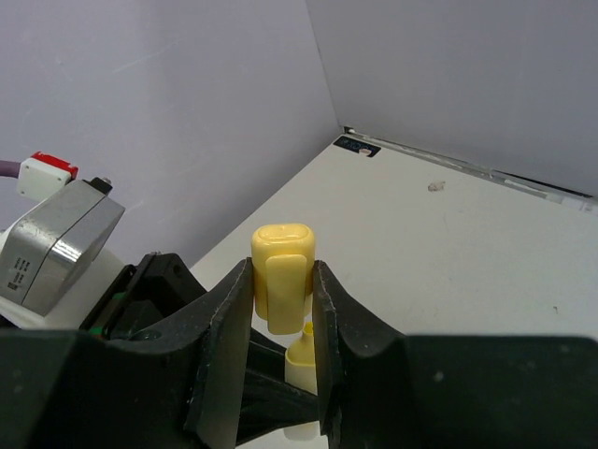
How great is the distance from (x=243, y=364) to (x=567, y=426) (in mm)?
96

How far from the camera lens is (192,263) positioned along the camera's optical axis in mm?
735

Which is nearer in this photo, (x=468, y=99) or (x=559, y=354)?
(x=559, y=354)

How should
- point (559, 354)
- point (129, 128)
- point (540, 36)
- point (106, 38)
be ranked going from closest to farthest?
point (559, 354) < point (540, 36) < point (106, 38) < point (129, 128)

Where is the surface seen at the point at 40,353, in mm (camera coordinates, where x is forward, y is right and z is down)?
(33, -24, 11)

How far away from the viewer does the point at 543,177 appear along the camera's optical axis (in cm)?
58.8

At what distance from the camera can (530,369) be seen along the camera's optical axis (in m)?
0.032

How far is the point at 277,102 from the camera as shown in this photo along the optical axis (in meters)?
0.720

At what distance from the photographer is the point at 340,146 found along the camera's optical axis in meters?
0.791

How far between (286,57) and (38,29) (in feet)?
1.288

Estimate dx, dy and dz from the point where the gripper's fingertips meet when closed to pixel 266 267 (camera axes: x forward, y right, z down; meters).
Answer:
(-0.018, -0.005, -0.003)

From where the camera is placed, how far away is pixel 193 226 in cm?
70.6

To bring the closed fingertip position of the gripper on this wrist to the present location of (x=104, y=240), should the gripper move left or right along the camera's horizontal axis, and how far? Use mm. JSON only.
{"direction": "left", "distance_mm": 78}

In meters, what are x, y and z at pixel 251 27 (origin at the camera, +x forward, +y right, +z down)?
(0.621, -0.081, -0.346)

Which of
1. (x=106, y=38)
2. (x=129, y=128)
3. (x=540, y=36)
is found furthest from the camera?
(x=129, y=128)

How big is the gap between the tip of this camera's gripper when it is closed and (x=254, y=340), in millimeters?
79

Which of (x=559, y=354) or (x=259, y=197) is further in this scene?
(x=259, y=197)

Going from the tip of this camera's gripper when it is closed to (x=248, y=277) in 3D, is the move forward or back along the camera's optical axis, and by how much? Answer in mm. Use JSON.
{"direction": "back", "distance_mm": 23}

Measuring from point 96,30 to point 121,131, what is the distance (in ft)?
0.444

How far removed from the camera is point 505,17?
465 millimetres

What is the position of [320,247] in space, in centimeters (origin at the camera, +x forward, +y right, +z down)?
(62.2, 3.5, 2.9)

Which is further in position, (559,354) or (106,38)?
(106,38)

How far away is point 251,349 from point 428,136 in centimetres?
61.1

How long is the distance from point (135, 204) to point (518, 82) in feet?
2.019

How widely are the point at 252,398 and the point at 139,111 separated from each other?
1.643ft

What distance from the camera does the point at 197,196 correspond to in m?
0.684

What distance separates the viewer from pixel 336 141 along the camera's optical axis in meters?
0.806
